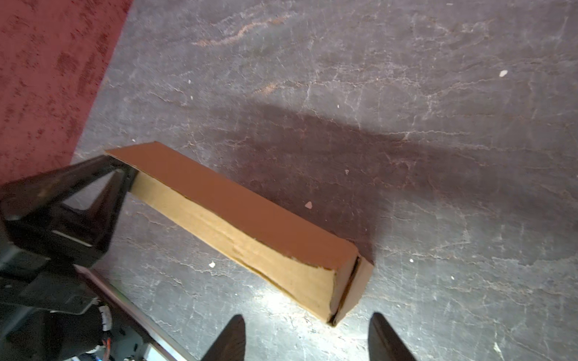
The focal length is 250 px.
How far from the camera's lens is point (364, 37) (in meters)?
0.311

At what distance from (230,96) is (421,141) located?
27.4 cm

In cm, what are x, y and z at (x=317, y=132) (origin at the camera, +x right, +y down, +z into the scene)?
(3.7, -5.7, 31.5)

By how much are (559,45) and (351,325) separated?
0.334 metres

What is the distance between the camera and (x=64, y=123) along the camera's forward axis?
55.6 cm

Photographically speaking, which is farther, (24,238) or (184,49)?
(184,49)

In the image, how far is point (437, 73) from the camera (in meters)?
0.267

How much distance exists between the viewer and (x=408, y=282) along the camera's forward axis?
0.243 meters

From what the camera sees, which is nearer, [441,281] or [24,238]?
[24,238]

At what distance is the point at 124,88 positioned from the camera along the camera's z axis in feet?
1.630

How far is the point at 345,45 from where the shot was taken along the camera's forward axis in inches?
12.57

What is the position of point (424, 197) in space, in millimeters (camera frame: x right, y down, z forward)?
(144, 17, 251)

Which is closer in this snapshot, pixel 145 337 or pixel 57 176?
pixel 57 176

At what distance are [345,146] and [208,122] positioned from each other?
0.221m

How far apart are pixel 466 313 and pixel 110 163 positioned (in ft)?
1.093

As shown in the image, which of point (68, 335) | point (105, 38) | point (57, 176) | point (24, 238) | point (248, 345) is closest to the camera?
point (24, 238)

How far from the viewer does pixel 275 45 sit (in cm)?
36.6

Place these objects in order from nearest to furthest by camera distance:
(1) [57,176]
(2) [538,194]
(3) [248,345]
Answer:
(1) [57,176], (2) [538,194], (3) [248,345]

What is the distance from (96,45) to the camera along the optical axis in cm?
56.2

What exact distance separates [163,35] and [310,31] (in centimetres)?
29.8

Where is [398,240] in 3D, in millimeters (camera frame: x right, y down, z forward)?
(117, 60, 254)

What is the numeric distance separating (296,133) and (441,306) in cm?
24.3

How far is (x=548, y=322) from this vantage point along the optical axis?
194 millimetres
